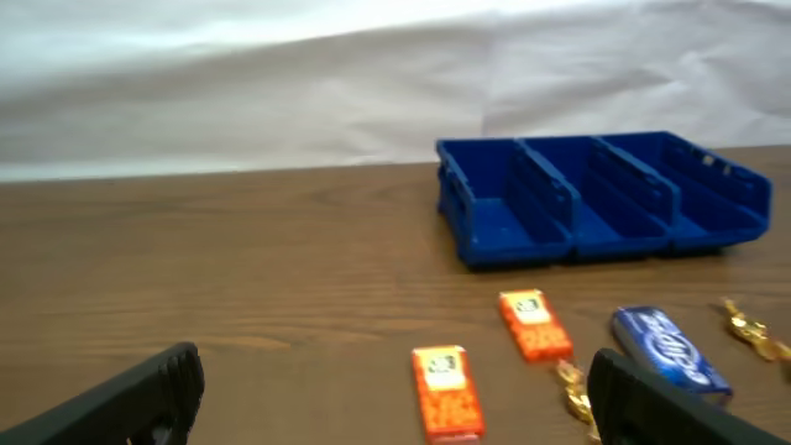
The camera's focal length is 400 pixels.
In the gripper's forward direction, the gap from the tips to the gold candy at <570, 375> measures six inches.
The Euclidean distance from the gripper fingertips to the blue three-compartment tray at <611, 195> is seventeen inches.
To line the gripper up with the gold candy at <570, 375> in its own frame, it must move six inches down.
